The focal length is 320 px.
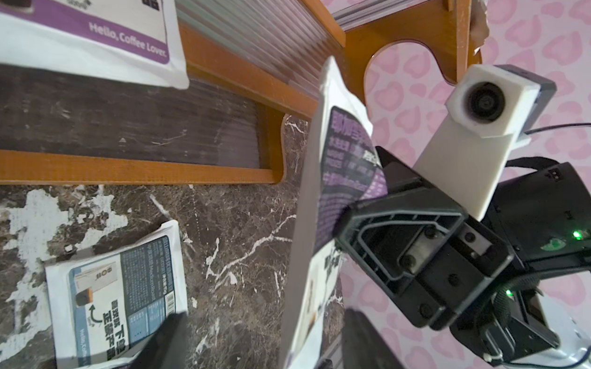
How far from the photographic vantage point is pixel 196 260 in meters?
0.358

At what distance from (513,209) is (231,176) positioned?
28.2cm

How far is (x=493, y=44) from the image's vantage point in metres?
0.720

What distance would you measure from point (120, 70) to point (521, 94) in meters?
0.184

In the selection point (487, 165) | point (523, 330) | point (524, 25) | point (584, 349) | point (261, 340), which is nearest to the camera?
point (487, 165)

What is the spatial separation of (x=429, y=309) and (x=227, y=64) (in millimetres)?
177

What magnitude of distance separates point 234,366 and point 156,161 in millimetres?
254

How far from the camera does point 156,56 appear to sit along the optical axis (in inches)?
4.49

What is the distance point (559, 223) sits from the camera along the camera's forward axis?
9.07 inches

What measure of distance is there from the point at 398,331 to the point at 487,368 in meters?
0.178

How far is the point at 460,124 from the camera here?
19.5 centimetres

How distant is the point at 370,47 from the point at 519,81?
0.284 metres

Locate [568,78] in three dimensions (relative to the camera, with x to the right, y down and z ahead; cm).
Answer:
(54.5, -20.5, 67.2)

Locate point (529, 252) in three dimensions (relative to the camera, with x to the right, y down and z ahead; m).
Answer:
(0.159, 0.042, 0.238)

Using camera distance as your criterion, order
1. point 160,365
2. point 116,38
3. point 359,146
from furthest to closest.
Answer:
point 359,146 → point 116,38 → point 160,365

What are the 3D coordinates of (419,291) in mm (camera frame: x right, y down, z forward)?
(69, 56, 196)

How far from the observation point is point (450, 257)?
0.193 m

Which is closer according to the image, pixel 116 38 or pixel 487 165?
pixel 116 38

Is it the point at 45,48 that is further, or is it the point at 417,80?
the point at 417,80

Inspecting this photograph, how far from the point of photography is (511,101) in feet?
0.556

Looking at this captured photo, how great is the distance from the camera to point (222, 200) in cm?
40.9

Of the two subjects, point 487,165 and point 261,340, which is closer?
point 487,165

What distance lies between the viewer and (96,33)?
0.091 metres
